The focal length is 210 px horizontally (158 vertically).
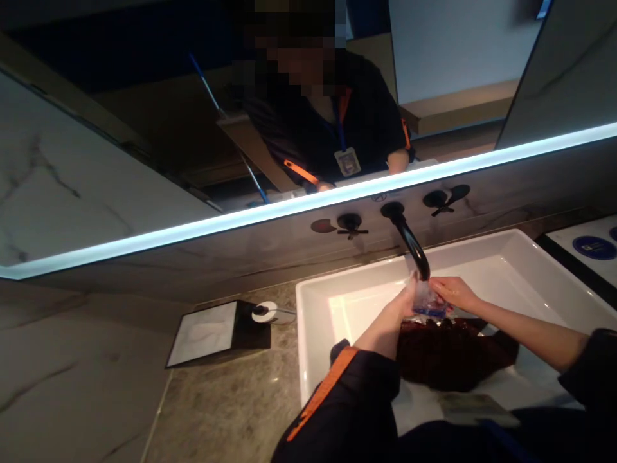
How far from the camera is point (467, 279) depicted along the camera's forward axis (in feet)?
1.661

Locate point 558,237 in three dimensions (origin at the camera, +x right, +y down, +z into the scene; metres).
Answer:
(0.679, 0.023, 0.383)

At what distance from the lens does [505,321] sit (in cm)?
24.4

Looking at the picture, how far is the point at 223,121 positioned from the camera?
212.6 centimetres

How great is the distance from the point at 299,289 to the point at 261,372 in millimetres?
308

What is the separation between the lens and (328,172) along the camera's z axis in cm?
71.2

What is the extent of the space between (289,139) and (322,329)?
67.6 cm

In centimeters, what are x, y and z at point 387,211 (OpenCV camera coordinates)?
(16.8, -5.9, 42.3)

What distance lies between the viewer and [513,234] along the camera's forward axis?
39.4 cm

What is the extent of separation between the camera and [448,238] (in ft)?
1.899

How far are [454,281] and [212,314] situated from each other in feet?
1.909

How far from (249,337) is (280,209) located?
557 millimetres

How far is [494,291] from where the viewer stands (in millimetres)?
435

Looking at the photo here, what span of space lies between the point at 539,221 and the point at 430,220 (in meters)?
0.462

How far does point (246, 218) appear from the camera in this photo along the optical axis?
0.395m

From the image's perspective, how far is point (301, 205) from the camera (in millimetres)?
368

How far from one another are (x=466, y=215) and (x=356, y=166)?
437mm

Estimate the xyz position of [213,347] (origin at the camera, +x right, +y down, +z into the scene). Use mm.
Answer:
(-193, 340, 553)
